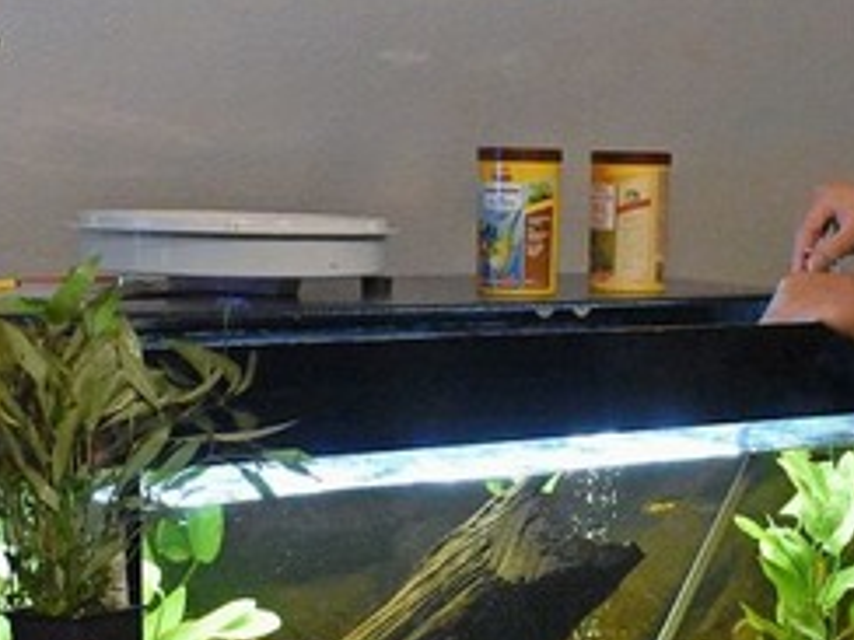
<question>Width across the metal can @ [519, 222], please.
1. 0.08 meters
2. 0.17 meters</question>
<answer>1</answer>
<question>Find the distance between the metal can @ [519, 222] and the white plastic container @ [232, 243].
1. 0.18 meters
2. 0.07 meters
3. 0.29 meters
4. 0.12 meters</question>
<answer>3</answer>
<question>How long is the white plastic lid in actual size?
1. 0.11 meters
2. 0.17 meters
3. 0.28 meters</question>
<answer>3</answer>
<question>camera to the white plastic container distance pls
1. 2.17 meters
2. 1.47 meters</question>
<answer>1</answer>
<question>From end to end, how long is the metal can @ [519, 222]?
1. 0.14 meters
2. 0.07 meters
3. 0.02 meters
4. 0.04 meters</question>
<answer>1</answer>
